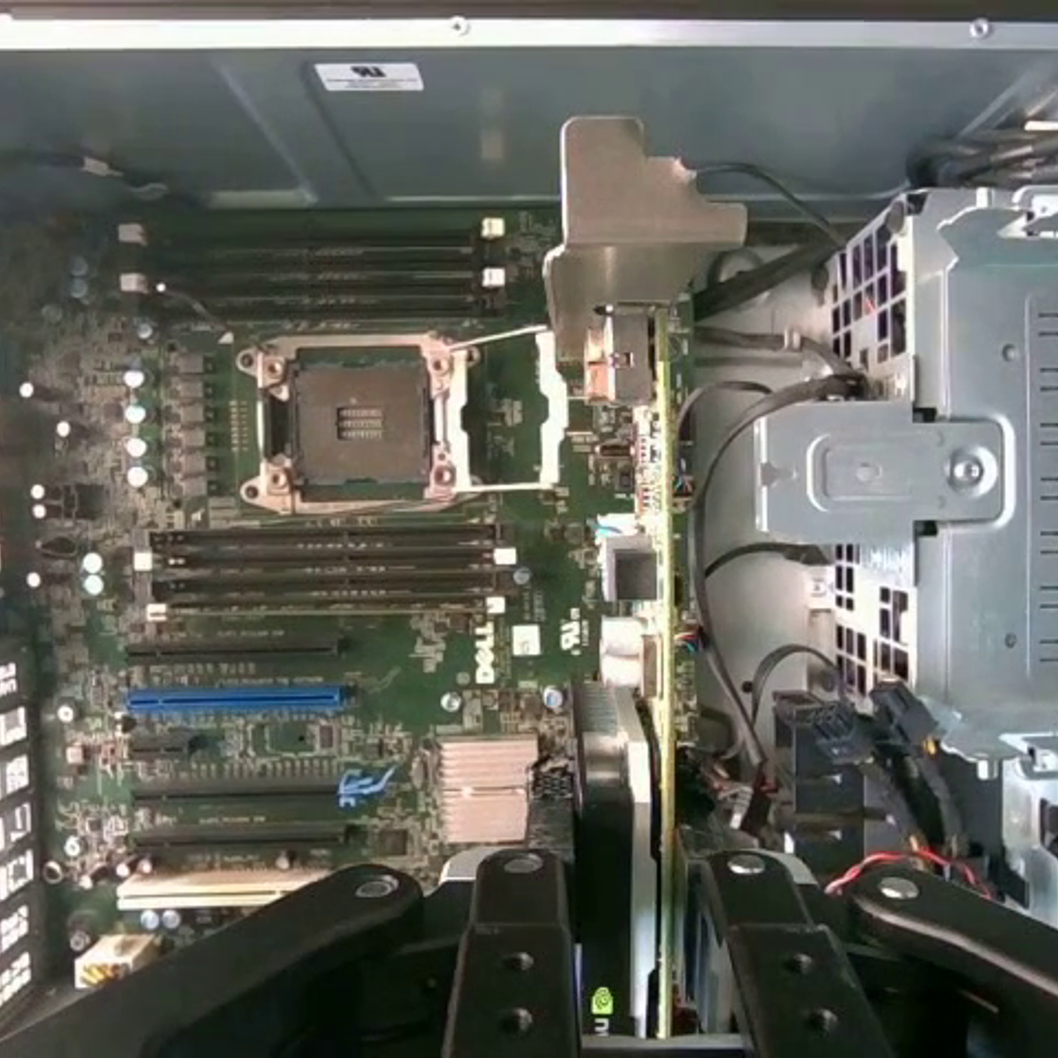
The real-world length of the silver bracket at (849, 472) comes to approximately 9 cm.
The silver bracket at (849, 472) has a width of 5 cm.
